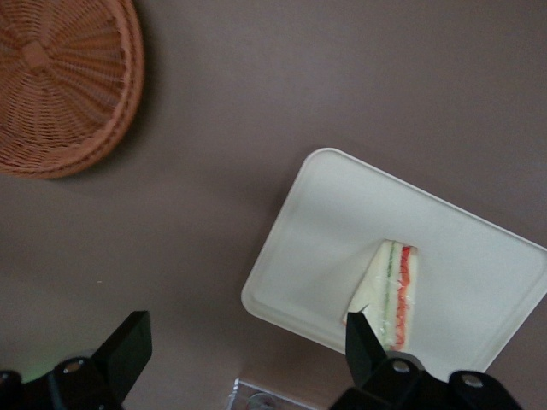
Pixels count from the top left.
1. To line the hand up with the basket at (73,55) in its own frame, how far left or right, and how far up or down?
left by 23.3 centimeters, up by 19.7 centimeters
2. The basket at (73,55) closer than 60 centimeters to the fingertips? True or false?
true
